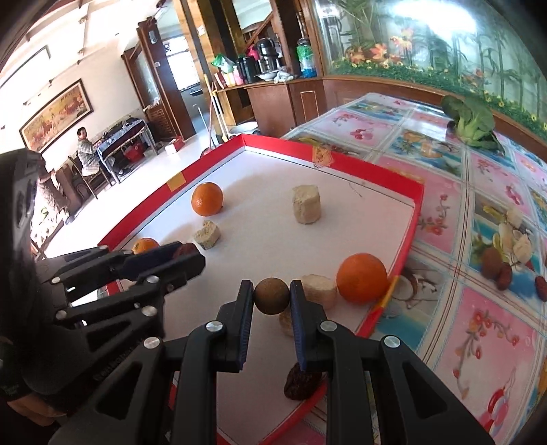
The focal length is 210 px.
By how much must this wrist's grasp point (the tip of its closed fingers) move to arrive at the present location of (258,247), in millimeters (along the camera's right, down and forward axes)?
(-12, -23, 47)

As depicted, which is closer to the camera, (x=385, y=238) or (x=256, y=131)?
(x=385, y=238)

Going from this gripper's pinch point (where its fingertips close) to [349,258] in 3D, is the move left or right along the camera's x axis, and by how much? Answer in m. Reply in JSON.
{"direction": "right", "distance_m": 0.048}

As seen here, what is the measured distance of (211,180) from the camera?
0.866 ft

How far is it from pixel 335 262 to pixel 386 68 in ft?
4.285

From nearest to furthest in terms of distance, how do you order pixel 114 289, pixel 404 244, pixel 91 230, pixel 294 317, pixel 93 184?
pixel 294 317 < pixel 404 244 < pixel 114 289 < pixel 91 230 < pixel 93 184

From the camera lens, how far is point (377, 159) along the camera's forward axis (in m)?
0.247

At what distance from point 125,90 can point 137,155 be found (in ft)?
5.701

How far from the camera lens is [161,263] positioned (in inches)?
5.48

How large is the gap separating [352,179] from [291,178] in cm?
6.8

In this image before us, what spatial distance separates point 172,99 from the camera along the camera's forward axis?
2639 mm

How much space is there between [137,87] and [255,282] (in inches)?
195.86

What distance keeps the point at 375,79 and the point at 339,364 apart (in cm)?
135.2

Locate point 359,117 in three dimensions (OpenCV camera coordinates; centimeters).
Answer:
(17.8, -23.0, 35.5)

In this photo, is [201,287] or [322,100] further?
[322,100]

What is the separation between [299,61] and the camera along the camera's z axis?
105.6cm

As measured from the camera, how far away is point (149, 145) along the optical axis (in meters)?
3.178

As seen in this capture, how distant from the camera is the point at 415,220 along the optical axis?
13.5cm

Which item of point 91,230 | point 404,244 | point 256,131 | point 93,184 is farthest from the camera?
point 93,184

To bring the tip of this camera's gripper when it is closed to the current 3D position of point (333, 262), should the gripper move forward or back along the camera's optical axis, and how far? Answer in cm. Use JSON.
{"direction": "forward", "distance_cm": 2.4}

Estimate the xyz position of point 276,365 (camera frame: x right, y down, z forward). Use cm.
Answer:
(0.3, 8.1, 11.0)

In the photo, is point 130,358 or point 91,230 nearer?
point 130,358

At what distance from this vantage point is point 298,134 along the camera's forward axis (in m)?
0.321

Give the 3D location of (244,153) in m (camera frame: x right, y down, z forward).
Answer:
(-0.039, -0.116, 0.296)

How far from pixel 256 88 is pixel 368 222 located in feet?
5.064

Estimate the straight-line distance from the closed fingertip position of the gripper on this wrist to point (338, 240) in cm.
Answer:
7.1

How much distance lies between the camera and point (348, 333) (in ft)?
0.220
